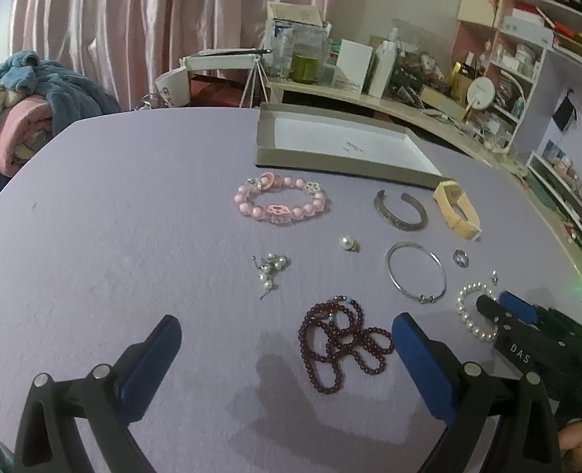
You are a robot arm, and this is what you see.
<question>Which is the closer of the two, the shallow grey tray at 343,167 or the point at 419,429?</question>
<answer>point at 419,429</answer>
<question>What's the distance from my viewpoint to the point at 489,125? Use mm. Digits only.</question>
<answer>796</answer>
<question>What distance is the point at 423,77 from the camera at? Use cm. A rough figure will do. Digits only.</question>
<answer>88</answer>
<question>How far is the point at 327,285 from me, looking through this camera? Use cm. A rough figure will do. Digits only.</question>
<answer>20</answer>
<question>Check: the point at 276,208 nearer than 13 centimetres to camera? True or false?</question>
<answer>false</answer>
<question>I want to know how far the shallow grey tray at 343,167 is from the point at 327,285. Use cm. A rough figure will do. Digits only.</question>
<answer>17</answer>
